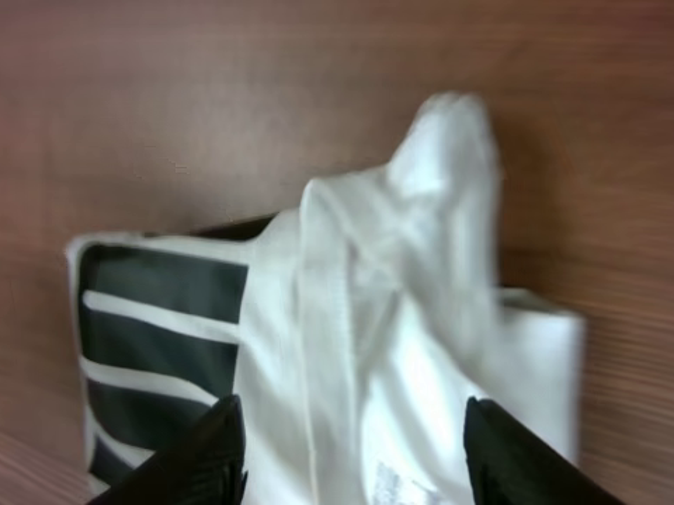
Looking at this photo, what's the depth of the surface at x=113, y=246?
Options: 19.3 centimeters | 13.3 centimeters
19.3 centimeters
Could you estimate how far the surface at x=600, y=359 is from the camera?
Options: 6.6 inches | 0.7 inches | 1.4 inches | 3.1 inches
6.6 inches
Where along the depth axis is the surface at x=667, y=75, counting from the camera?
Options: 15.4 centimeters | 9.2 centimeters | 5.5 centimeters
15.4 centimeters
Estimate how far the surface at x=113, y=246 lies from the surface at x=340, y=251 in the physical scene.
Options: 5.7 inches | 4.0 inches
4.0 inches
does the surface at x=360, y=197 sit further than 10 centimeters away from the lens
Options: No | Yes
Yes
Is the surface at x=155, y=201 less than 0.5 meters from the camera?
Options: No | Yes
Yes
